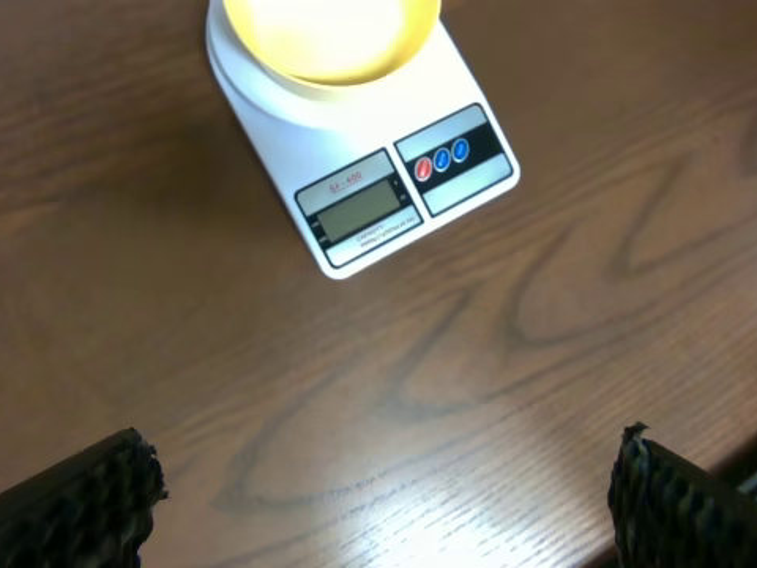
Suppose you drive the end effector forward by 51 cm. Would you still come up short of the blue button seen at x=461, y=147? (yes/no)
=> no
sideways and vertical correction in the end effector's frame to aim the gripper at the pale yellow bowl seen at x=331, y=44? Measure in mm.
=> left 37 mm; up 67 mm
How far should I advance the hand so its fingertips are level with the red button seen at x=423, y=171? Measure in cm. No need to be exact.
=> about 27 cm
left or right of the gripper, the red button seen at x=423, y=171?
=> right
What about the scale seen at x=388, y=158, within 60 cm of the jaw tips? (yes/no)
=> yes
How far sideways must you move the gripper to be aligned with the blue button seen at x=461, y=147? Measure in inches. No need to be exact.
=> right 2 in
